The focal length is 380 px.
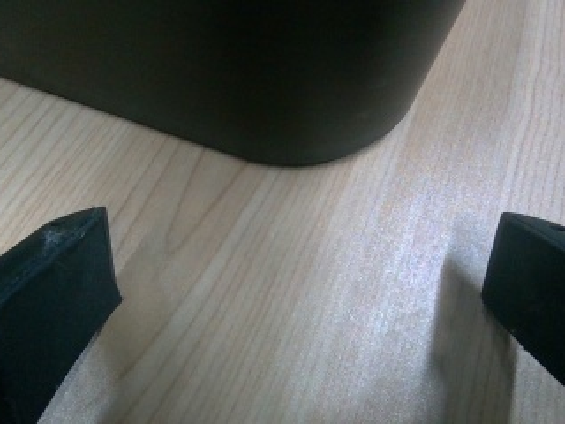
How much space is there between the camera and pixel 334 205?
10.6cm

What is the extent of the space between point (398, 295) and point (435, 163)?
0.137 ft

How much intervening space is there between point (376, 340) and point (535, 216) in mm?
57

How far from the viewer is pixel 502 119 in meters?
0.121

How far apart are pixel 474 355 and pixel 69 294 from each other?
8.8 centimetres

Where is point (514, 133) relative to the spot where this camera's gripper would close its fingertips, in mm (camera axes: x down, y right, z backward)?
(-31, 66, -5)

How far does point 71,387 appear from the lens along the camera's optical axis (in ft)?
0.275

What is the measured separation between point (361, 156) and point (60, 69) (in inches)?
3.45

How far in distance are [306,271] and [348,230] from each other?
0.016 metres

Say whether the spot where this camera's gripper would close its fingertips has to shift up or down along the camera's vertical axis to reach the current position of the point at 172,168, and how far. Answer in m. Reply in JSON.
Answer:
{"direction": "up", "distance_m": 0.020}

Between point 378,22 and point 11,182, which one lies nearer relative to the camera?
point 378,22

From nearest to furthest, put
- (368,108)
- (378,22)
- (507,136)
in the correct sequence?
(378,22) < (368,108) < (507,136)

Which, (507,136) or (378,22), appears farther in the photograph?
(507,136)

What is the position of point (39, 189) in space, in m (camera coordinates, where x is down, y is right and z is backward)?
(-0.006, -0.068, -0.104)

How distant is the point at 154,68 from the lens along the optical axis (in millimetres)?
87

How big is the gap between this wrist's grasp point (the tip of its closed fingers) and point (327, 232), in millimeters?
14

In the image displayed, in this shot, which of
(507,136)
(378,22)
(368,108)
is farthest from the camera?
(507,136)

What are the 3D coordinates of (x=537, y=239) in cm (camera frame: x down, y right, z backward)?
(0.5, 4.6, -7.2)

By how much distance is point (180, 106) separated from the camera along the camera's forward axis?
97 mm

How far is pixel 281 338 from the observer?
91 millimetres

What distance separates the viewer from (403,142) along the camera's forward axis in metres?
0.116

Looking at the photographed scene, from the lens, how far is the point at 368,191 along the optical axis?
0.108 meters

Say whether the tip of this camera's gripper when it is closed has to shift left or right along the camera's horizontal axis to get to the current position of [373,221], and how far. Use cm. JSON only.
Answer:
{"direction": "right", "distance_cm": 2.1}

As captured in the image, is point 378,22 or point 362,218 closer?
point 378,22

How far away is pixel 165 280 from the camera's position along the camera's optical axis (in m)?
0.095

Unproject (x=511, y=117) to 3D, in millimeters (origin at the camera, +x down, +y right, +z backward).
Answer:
(-29, 71, -122)

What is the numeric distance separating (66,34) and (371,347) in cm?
10.3
